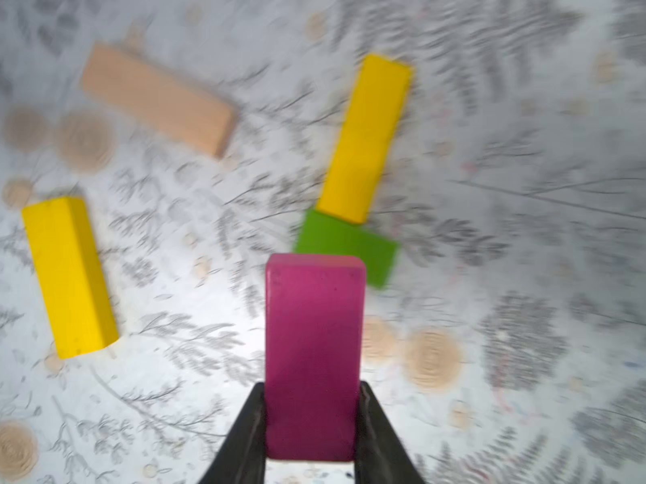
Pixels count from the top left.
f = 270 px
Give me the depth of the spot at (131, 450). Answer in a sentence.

Seen from the camera, the spot at (131, 450) lies at a depth of 7.1 in.

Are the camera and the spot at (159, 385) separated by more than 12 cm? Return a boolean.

true

